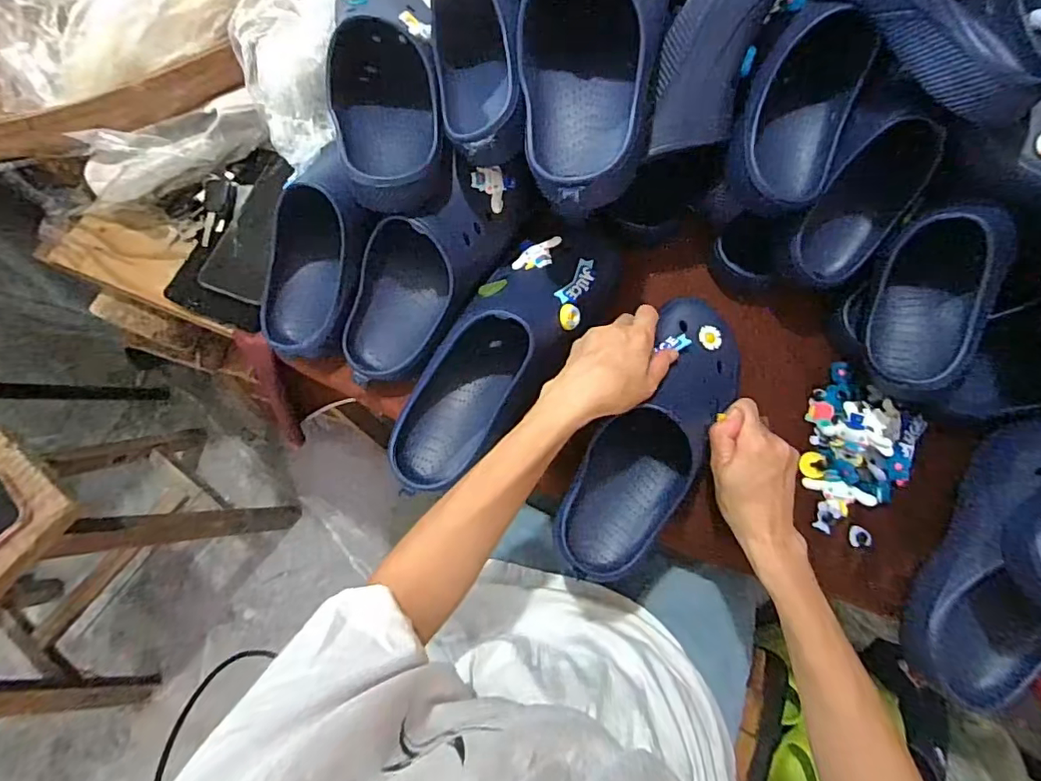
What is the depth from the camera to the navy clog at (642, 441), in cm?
48.8
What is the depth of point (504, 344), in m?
0.447
